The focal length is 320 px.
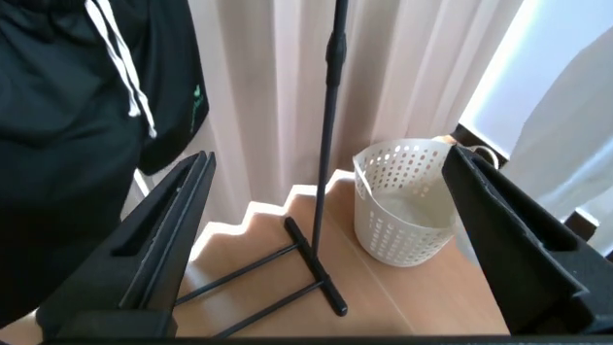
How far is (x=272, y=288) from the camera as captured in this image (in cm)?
110.4

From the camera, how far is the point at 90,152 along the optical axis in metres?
0.382

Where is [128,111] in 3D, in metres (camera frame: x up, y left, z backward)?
(0.078, 0.227, -0.404)

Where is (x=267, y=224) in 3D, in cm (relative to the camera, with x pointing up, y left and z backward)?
(-20.5, 15.6, -127.9)

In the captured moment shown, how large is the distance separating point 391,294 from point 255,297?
1.526 feet

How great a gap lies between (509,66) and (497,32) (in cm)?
17.7

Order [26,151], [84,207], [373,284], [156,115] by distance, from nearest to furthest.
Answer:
[26,151]
[84,207]
[156,115]
[373,284]

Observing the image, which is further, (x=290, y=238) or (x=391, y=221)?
(x=290, y=238)

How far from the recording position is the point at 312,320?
1.038 metres

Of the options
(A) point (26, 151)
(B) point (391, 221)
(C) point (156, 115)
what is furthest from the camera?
(B) point (391, 221)

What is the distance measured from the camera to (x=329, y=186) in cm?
142.3

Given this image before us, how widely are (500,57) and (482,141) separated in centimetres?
39.3

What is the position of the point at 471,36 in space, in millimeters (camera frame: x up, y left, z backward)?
(489, -592, -1139)

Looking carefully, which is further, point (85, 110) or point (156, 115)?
point (156, 115)

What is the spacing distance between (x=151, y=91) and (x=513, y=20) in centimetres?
133.0

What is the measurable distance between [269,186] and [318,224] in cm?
30.3

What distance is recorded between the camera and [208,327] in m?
1.010

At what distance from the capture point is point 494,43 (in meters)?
1.229

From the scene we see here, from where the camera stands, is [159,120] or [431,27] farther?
[431,27]

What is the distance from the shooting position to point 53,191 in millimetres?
351

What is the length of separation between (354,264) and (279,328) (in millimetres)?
347

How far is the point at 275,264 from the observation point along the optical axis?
116.3cm

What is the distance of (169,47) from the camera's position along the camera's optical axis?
51.8cm
